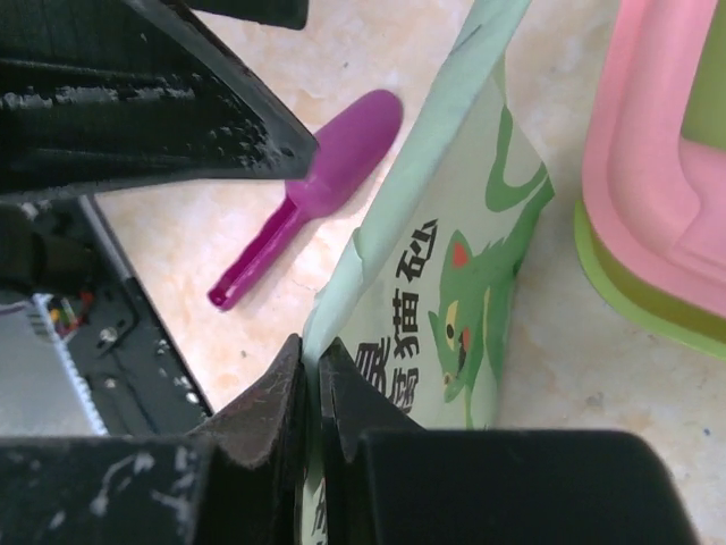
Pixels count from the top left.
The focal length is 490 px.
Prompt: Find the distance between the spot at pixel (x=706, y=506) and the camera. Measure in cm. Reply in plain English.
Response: Measured from the camera, the spot at pixel (x=706, y=506) is 31.1 cm away.

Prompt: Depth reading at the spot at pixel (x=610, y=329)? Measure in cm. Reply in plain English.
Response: The depth of the spot at pixel (x=610, y=329) is 33.8 cm.

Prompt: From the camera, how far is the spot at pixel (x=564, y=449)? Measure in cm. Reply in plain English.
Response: The range from the camera to the spot at pixel (x=564, y=449) is 3.5 cm.

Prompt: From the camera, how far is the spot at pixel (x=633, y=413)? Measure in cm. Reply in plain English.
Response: The depth of the spot at pixel (x=633, y=413) is 32.9 cm.

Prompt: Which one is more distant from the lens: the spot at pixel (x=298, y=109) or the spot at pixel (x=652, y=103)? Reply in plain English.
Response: When the spot at pixel (x=298, y=109) and the spot at pixel (x=652, y=103) are compared by camera distance, the farther is the spot at pixel (x=298, y=109).

